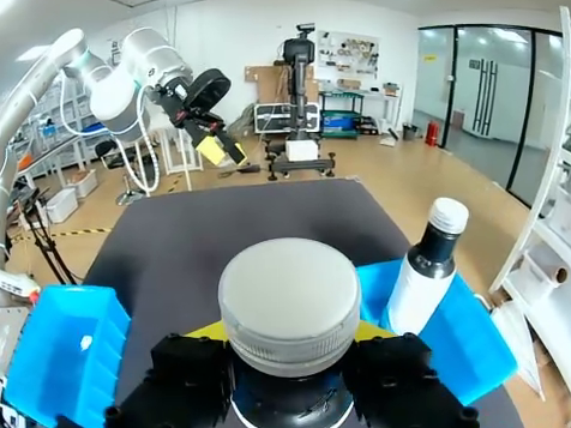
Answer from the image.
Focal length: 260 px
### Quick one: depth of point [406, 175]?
Its depth is about 2.68 meters.

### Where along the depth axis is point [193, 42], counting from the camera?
Somewhere near 3.23 meters.

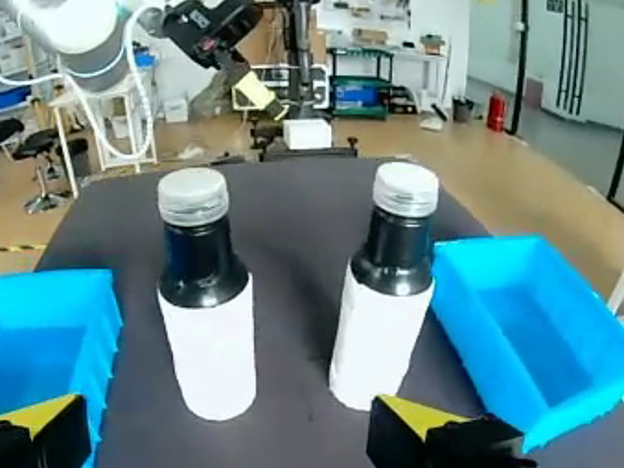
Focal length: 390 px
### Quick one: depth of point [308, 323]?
Its depth is about 0.39 meters.

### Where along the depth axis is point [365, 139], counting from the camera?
Somewhere near 3.38 meters.

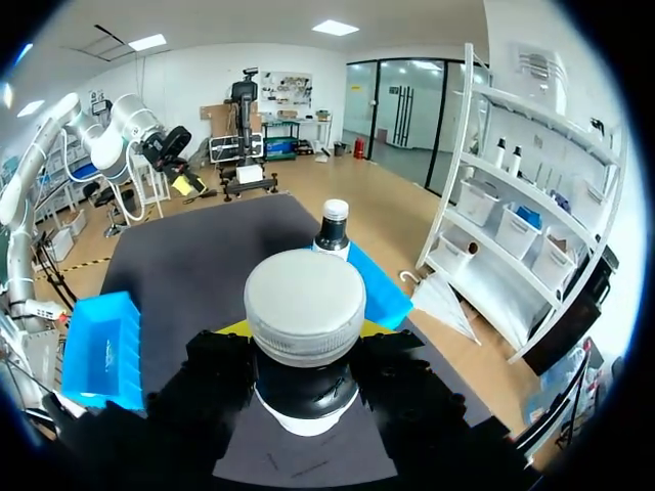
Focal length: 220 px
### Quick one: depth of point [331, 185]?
Its depth is about 2.97 meters.

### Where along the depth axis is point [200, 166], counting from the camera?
Somewhere near 3.44 meters.

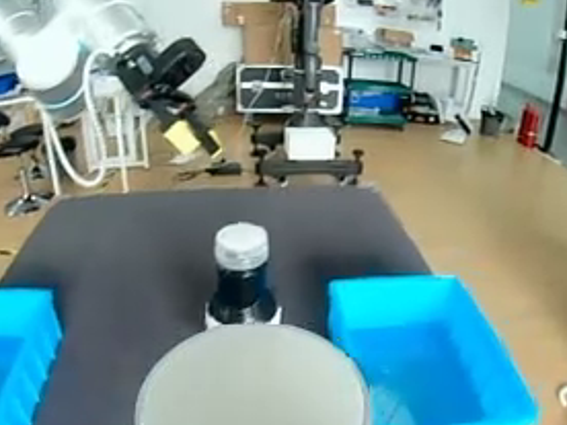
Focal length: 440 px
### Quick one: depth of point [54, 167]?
Its depth is about 2.30 meters.

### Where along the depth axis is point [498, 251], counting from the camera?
Somewhere near 2.20 meters.

